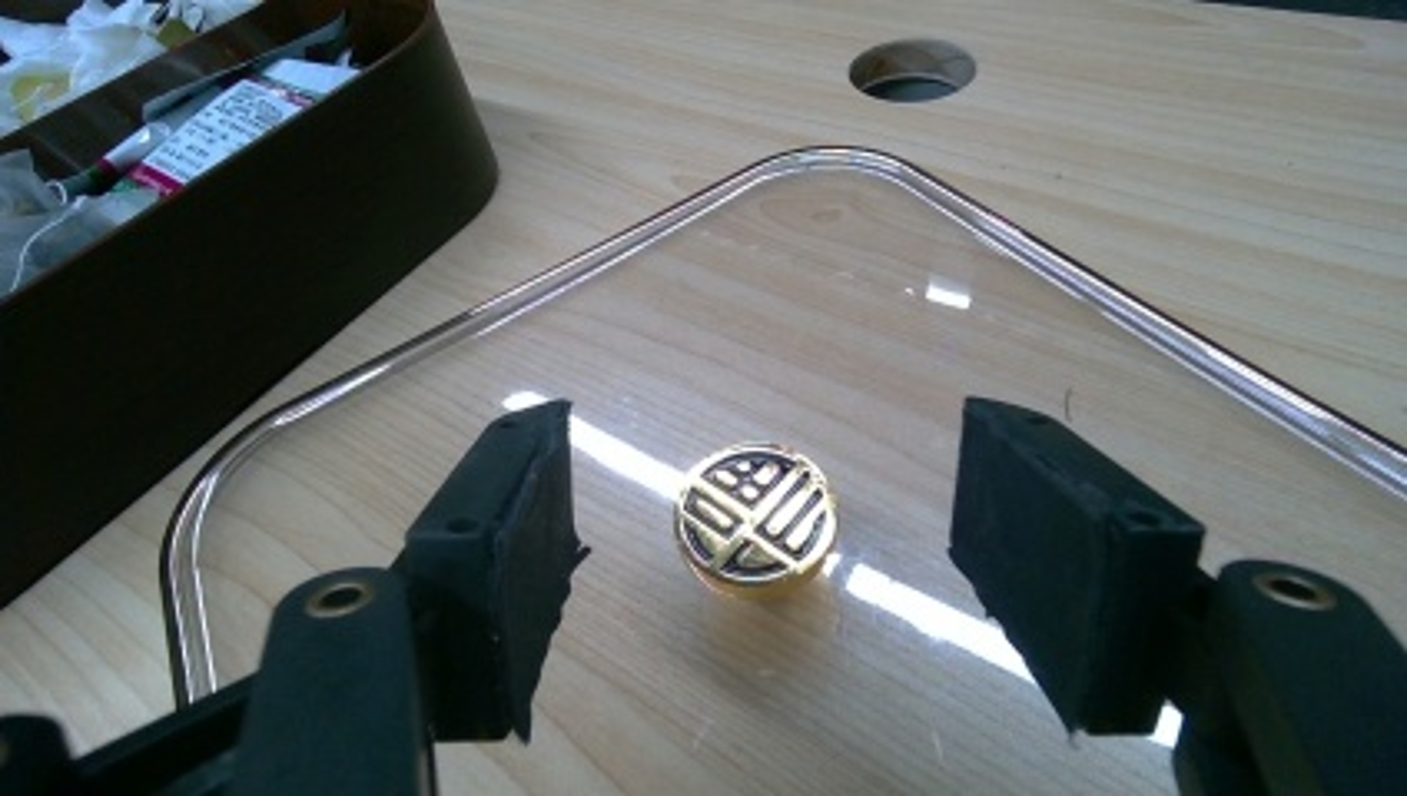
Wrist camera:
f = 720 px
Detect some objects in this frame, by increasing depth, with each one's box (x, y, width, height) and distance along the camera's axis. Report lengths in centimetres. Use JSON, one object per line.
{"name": "dark brown box", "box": [0, 0, 498, 604], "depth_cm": 18.9}
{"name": "tea bag", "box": [17, 189, 142, 96], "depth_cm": 19.1}
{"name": "clear lid", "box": [166, 149, 1241, 644], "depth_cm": 21.5}

